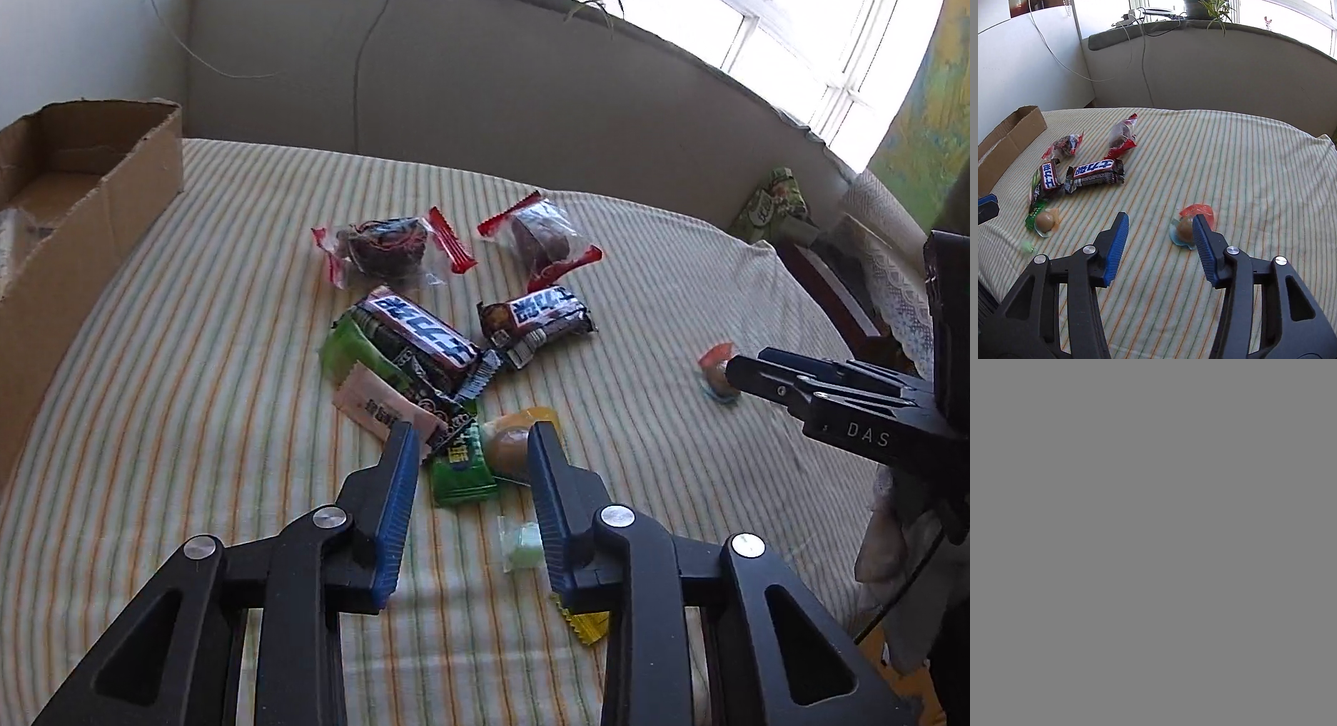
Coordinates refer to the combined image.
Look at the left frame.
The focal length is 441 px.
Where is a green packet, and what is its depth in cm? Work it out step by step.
Position in the image: (457, 473)
Endpoints: (430, 476), (484, 460)
Apparent size = √((484 - 430)² + (476 - 460)²) = 56 px
Real size ≈ 2.2 cm
Depth = focal length × real size / apparent size = 441 × 2.2 / 56 = 17.3 cm
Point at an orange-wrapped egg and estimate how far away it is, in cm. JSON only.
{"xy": [509, 447], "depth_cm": 17.5}
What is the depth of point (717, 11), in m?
1.162
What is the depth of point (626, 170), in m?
0.776
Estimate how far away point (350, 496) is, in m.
0.085
